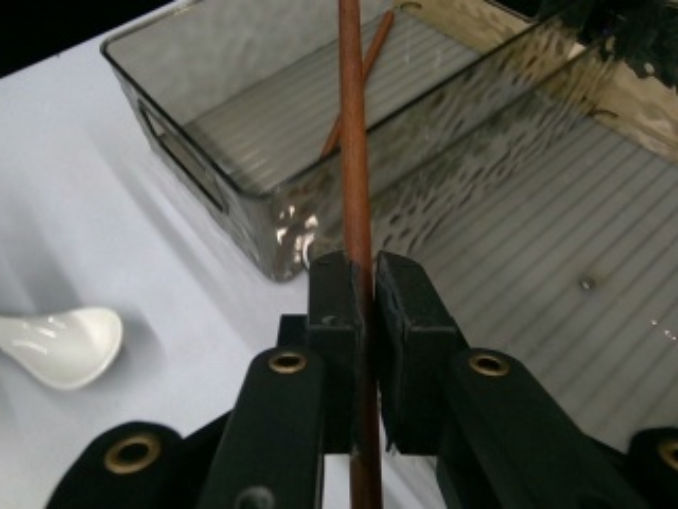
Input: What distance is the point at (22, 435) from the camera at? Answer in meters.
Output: 0.212 meters
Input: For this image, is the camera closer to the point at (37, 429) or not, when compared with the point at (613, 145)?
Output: yes
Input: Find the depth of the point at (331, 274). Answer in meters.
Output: 0.088 meters
